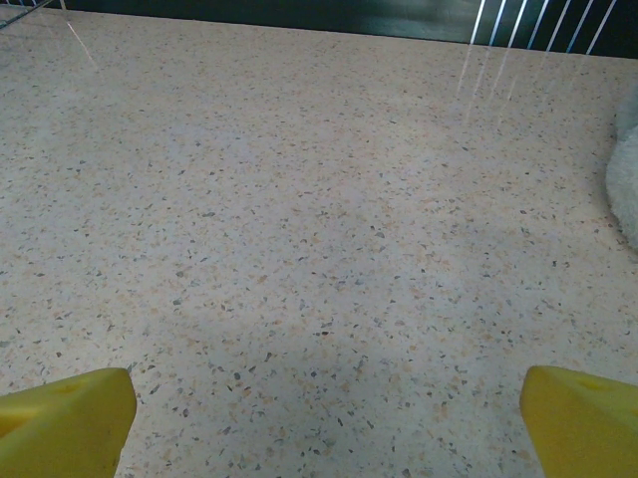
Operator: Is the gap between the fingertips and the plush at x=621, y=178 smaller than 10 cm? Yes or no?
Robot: No.
